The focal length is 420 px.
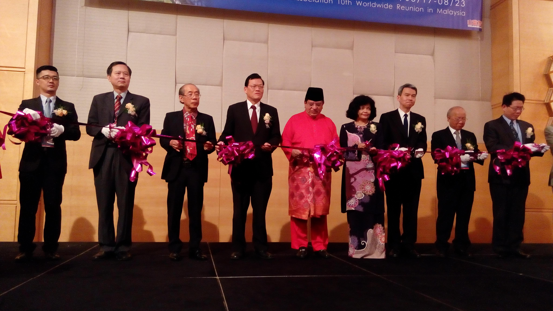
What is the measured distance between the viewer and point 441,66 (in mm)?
5973

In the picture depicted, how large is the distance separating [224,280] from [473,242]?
3987 mm

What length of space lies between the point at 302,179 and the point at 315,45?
2.63 metres

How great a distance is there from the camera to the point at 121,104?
349cm

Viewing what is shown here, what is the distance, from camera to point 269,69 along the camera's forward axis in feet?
18.3

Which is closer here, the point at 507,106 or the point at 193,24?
the point at 507,106

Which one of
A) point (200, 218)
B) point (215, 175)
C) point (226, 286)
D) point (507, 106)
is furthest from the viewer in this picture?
point (215, 175)

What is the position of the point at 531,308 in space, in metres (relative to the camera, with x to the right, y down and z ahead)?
(1.31, 0.79, 2.17)

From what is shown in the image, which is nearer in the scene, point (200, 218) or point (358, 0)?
point (200, 218)

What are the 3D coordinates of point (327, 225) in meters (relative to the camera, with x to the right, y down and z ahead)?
(0.62, 0.86, 5.12)

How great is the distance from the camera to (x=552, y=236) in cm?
550

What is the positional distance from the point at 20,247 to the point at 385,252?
10.1ft

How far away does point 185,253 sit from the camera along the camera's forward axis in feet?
12.6

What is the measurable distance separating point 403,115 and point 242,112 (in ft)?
5.07

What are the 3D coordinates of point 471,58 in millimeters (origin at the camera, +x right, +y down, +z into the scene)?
(2817, -1395, 6062)

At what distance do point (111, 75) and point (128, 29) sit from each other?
209cm

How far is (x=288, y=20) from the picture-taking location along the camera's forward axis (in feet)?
18.5

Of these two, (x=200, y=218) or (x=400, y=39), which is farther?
(x=400, y=39)

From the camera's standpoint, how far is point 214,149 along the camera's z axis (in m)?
3.49

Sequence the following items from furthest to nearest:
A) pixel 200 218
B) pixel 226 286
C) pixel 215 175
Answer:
1. pixel 215 175
2. pixel 200 218
3. pixel 226 286

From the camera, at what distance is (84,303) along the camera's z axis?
2059mm

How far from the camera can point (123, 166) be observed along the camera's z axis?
3.39 meters

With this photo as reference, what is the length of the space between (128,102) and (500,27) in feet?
17.1
